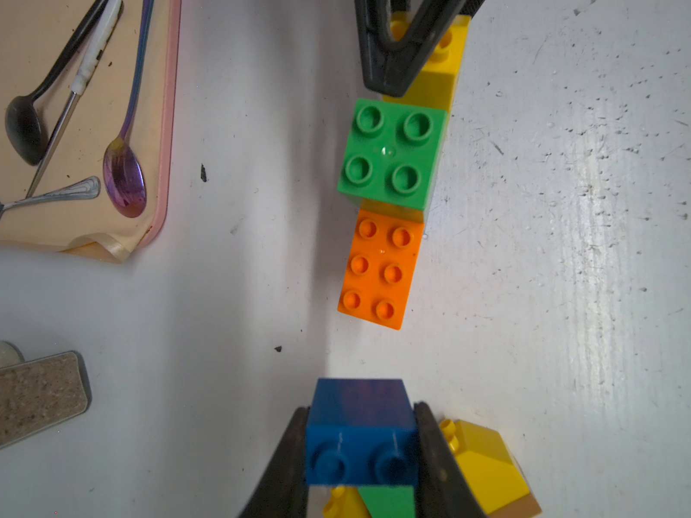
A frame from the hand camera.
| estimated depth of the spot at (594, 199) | 6.4 in |
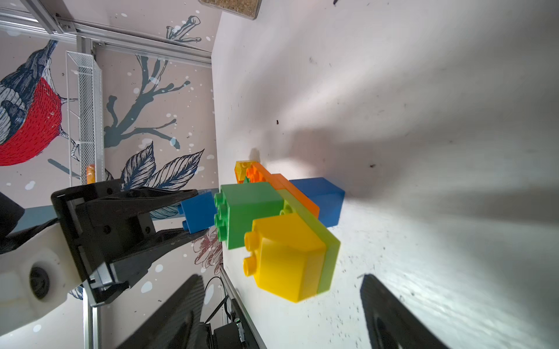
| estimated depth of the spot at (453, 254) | 4.0 in |
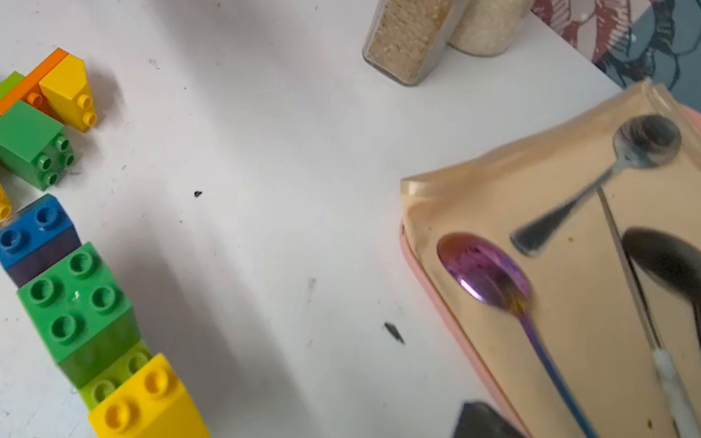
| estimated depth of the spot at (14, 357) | 9.1 in |
